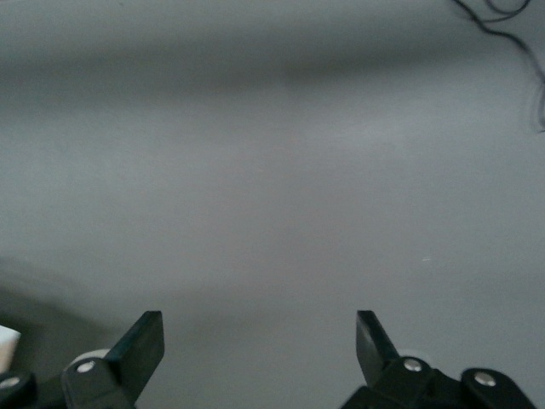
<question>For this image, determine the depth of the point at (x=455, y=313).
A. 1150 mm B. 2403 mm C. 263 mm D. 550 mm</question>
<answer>D</answer>
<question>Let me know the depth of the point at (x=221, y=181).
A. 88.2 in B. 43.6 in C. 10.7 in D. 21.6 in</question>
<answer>D</answer>
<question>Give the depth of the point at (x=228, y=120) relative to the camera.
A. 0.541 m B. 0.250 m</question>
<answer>A</answer>
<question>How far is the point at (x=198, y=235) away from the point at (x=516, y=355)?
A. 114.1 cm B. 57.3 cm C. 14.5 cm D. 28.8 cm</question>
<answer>B</answer>
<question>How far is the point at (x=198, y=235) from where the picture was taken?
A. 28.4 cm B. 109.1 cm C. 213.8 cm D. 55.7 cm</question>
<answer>D</answer>
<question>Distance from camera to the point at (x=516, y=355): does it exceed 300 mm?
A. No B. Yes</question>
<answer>B</answer>
